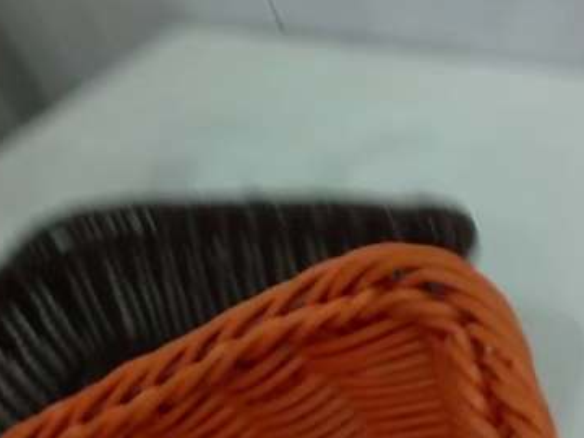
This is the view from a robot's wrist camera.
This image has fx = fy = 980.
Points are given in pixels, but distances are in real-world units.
The direct distance between pixel (562, 193) and pixel (390, 7) works out to 260mm.
The direct distance between pixel (557, 201) and pixel (299, 169) works out to 220mm.
The direct distance between pixel (505, 143) and pixel (354, 104) works out to 165mm.
Seen from the camera, pixel (505, 143) lies at a depth of 660mm.
In camera coordinates, pixel (354, 104) has a depth of 790mm.
